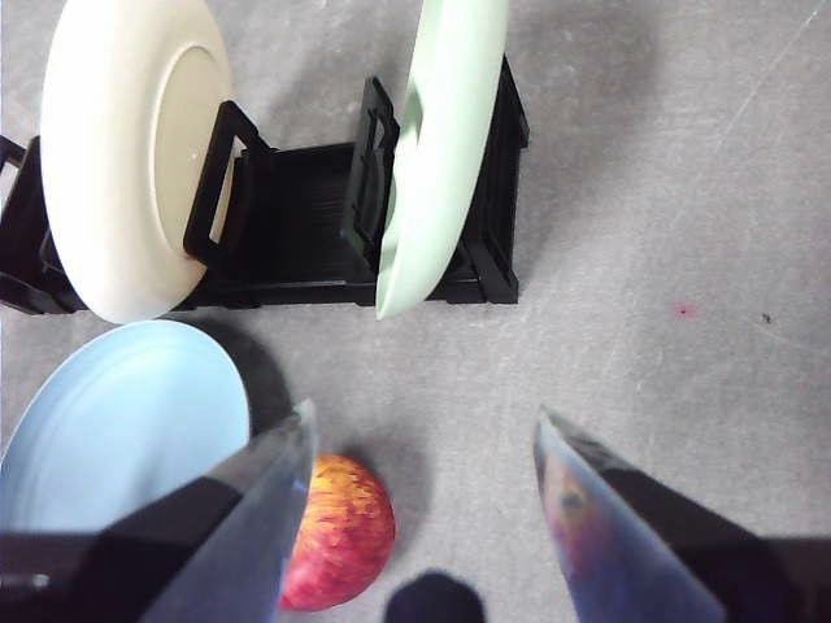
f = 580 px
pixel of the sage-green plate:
<442, 144>
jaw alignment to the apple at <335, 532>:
Left 4 centimetres; down 11 centimetres
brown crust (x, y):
Not in frame
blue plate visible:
Yes
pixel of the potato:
Not in frame
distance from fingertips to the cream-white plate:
21 centimetres
